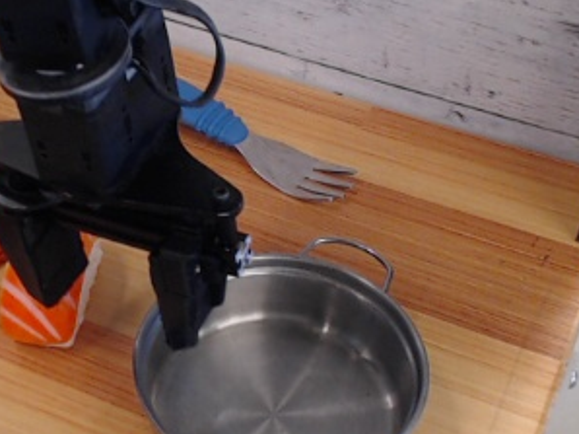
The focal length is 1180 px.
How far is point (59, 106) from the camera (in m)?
0.338
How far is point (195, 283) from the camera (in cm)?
36.3
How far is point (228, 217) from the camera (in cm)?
35.2
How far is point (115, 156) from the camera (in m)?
0.353
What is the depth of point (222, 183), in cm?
35.2
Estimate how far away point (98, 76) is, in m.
0.326
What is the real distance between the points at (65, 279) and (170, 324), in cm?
5.6
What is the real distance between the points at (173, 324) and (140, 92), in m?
0.077
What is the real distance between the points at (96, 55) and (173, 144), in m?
0.051
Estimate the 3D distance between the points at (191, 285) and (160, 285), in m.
0.012
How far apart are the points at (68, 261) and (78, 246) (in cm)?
0.7
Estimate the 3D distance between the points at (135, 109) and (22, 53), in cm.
4.3
